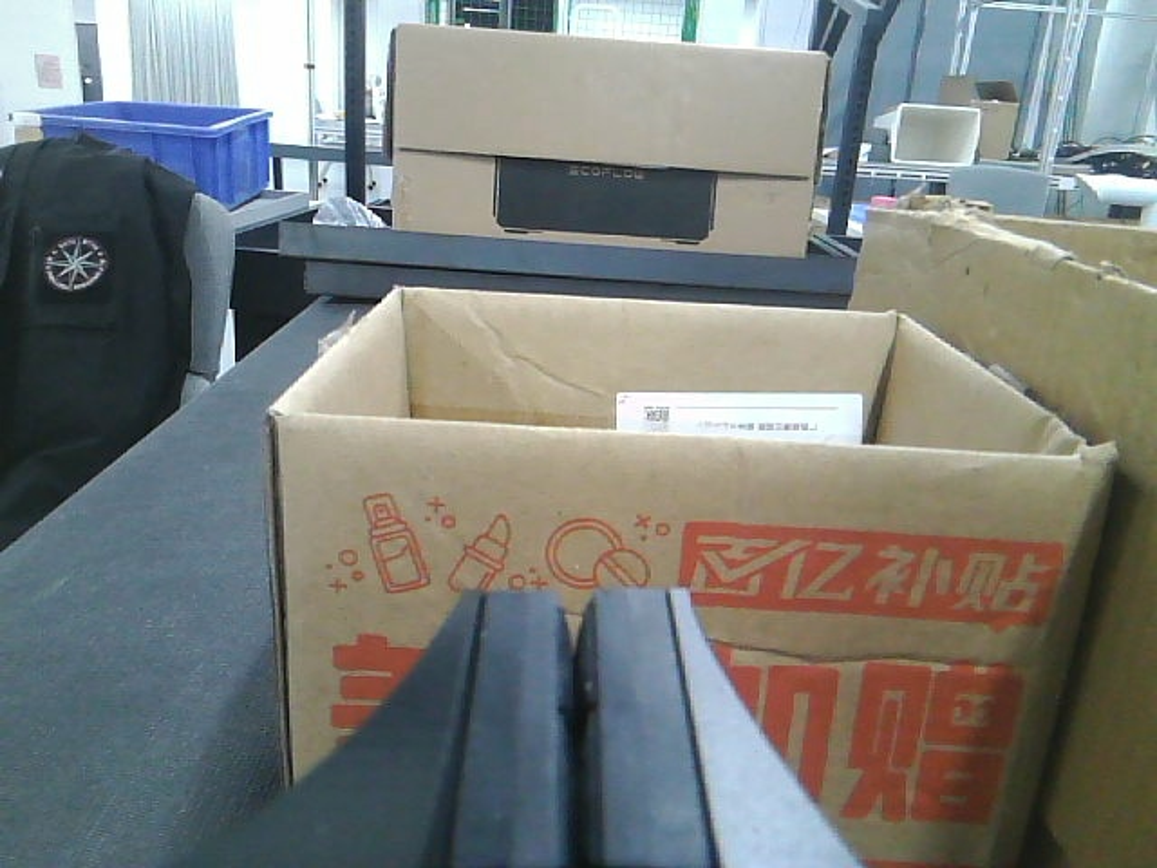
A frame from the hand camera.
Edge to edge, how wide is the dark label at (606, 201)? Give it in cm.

Maybe 7.4 cm.

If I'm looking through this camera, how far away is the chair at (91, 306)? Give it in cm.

109.9 cm.

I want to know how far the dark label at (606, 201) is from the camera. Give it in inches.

Maybe 38.7 in.

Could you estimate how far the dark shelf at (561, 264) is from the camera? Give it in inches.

About 37.6 in.

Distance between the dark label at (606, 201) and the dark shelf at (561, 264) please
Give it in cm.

My estimate is 9.3 cm.

